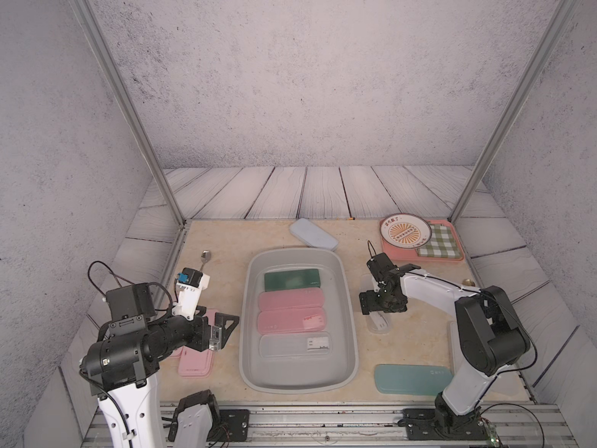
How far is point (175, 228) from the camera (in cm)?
125.8
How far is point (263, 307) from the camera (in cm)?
96.6
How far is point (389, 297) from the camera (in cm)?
77.6
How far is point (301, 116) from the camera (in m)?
0.937
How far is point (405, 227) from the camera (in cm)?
117.9
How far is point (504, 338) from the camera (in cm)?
48.9
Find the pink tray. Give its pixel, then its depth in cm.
(444, 240), 114.9 cm
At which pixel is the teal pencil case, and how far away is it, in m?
(396, 379), 0.829 m
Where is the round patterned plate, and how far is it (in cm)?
(400, 230), 117.8 cm
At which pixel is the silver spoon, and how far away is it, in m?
(205, 254), 1.101 m
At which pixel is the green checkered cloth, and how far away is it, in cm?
(442, 243), 113.1 cm
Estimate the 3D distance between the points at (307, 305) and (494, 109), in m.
0.871
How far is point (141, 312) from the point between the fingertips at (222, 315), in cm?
19.6
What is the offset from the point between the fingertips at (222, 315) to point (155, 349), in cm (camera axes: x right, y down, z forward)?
-4.0, -0.5, -21.2
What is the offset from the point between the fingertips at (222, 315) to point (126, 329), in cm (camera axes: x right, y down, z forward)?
-9.4, -2.8, -19.3
